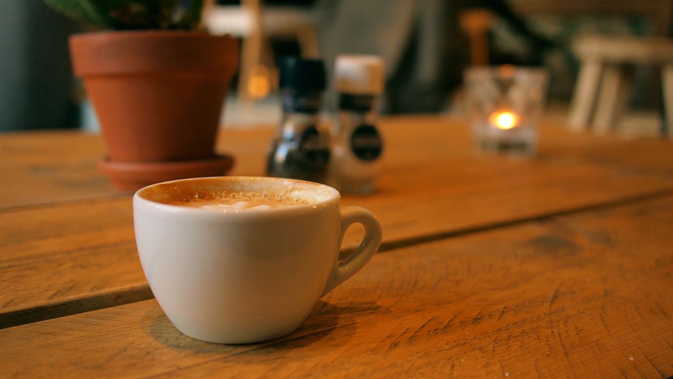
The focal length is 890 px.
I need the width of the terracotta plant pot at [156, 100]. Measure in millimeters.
116 mm
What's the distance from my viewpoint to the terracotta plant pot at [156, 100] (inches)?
25.8 in
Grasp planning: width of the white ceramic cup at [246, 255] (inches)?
3.2 in
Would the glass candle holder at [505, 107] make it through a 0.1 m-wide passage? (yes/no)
yes
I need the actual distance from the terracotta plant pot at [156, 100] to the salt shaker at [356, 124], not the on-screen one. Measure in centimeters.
15.5 cm
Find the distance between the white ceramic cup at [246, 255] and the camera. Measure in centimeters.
43.1 cm
